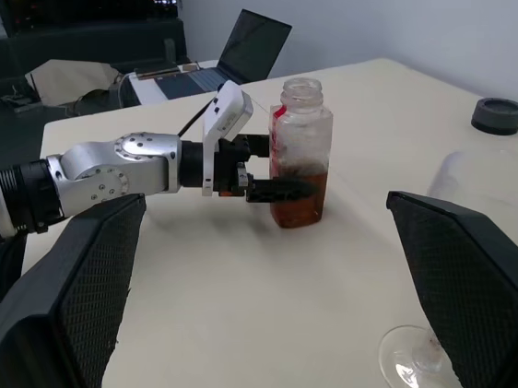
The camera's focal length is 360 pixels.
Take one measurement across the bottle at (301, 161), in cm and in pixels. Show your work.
Actual size ≈ 15.5 cm
Edges: (301, 77), (301, 226)
Apparent size = 226 − 77 = 149 px
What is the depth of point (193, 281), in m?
0.34
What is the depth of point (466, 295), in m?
0.07
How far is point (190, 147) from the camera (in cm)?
34.8
